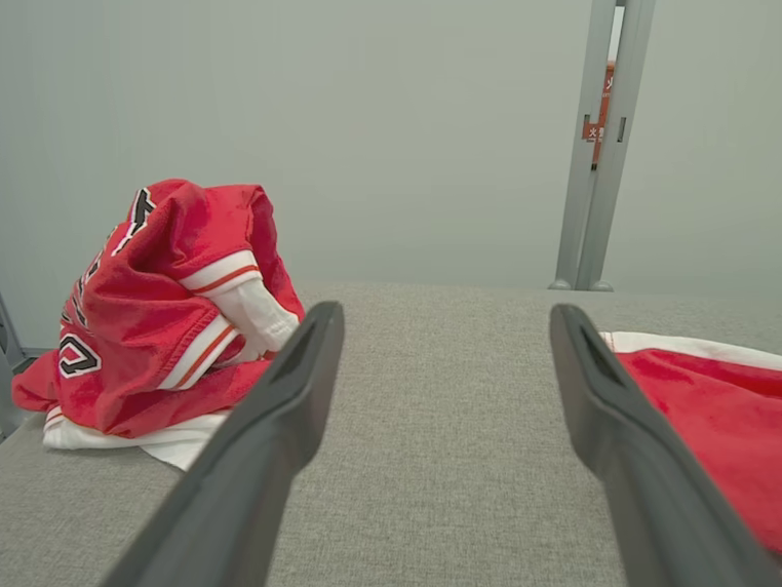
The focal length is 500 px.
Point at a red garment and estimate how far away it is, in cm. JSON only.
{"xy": [150, 336], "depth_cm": 26.8}
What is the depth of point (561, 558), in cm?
23.5
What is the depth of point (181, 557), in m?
0.057
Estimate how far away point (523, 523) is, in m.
0.250
